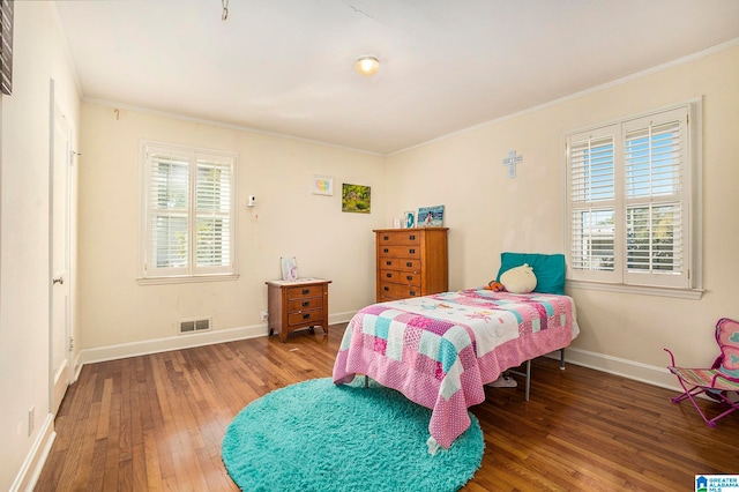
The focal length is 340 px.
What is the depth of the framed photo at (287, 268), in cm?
471.5
